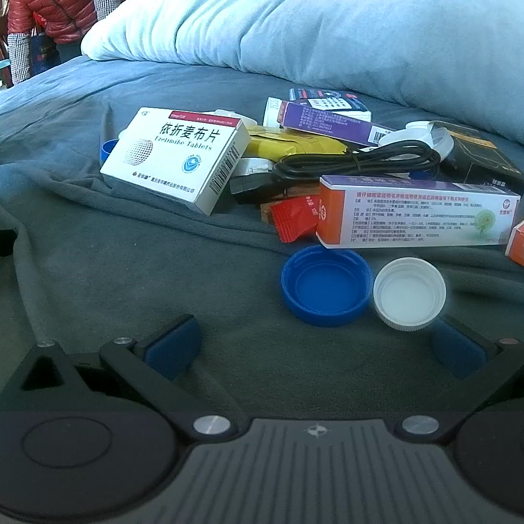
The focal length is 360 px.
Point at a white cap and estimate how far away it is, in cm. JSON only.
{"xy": [409, 292], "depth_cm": 14.4}
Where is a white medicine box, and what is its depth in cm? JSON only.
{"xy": [176, 159], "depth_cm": 19.8}
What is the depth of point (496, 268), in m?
0.167
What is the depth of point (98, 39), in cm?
65.6
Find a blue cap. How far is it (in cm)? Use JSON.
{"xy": [326, 286], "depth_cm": 15.4}
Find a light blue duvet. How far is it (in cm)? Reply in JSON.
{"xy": [385, 28], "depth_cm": 33.0}
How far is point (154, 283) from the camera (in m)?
0.159
